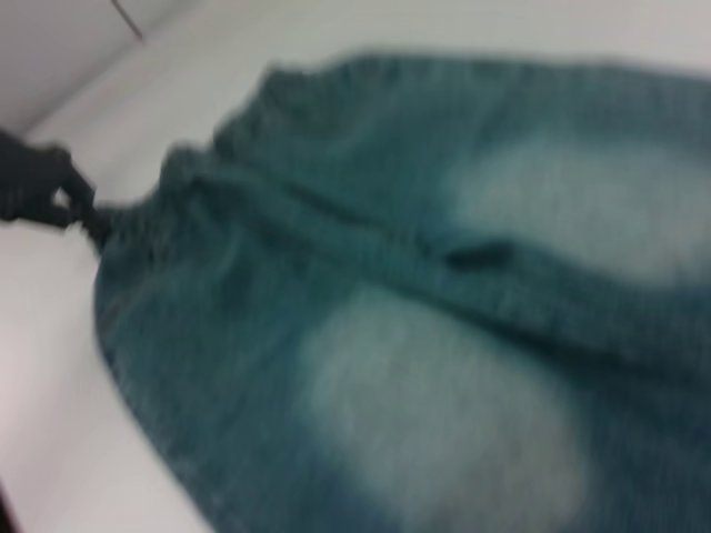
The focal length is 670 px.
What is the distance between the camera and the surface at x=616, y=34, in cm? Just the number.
44.6
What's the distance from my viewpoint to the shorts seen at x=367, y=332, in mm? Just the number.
377
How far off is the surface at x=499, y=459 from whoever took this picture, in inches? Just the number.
11.7
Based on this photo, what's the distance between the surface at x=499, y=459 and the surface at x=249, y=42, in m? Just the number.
0.543
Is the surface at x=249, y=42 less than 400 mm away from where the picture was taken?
No.
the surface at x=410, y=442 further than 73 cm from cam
No.
